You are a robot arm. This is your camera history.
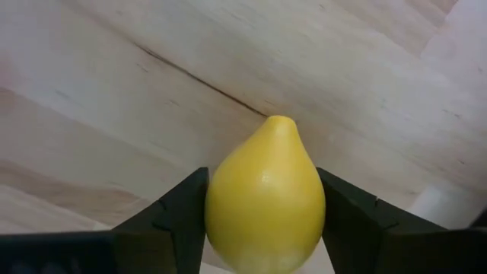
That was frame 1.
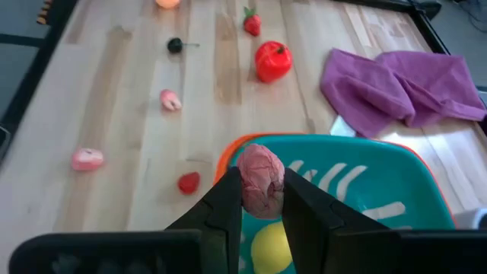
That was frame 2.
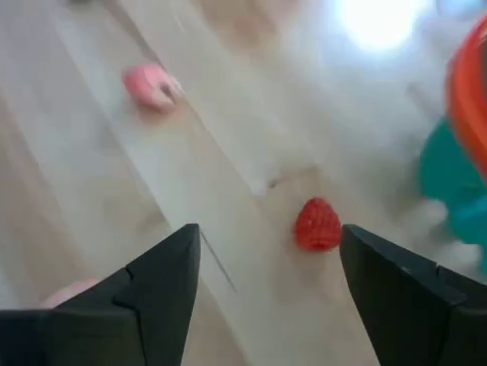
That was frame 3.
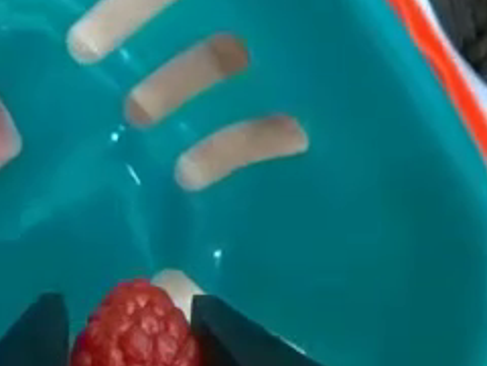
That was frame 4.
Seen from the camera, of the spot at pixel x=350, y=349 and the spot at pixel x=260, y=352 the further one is the spot at pixel x=350, y=349.
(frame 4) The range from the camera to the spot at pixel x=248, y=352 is 3.3 in.
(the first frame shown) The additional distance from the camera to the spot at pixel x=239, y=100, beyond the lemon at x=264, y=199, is 1.1 in.
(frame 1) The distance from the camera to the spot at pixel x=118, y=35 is 3.8 in.
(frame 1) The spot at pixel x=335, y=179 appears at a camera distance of 3.6 in.
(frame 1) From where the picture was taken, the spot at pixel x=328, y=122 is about 4.4 in away.
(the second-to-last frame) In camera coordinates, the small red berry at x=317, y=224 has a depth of 6.4 in.
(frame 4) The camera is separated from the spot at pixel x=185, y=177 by 8.6 in.
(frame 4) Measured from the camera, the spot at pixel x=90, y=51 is 7.8 in away.
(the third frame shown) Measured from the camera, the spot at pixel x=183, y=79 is 8.4 in away.
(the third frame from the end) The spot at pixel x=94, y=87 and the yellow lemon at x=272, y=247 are 12.2 in apart.
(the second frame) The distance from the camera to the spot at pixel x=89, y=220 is 10.2 in.
